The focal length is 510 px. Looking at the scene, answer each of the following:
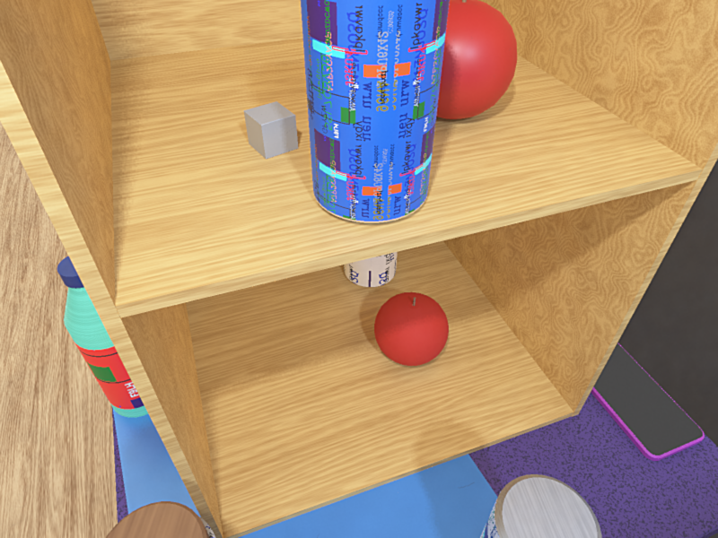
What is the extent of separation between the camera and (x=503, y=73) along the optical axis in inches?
12.90

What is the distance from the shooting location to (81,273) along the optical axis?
0.701 ft

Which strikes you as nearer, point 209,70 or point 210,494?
point 210,494

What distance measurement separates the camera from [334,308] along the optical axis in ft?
2.01

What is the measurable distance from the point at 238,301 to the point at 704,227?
1.989ft

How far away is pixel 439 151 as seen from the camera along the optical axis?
1.098ft

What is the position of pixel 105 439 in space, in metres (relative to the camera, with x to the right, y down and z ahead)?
(-0.708, 0.477, 1.424)

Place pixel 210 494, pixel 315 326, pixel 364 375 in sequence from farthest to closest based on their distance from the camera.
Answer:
pixel 315 326 → pixel 364 375 → pixel 210 494

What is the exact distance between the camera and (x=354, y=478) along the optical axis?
0.46 metres

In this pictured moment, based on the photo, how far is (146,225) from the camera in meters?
0.28

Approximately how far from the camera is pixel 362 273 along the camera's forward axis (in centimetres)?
61.7

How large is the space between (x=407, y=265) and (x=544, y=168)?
357 millimetres

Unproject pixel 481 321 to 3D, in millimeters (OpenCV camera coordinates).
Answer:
(144, 62, 598)

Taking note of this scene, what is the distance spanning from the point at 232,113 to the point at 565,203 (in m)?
0.24

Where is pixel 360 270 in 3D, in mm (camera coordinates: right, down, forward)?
(2, 2, 615)

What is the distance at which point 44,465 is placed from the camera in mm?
1367

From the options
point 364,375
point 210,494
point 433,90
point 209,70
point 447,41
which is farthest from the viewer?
point 364,375

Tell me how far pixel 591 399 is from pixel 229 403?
372 millimetres

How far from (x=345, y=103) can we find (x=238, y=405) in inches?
14.69

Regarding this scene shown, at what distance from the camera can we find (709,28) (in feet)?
0.97

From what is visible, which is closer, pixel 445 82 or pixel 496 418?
pixel 445 82

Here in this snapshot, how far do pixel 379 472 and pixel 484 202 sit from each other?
0.29m
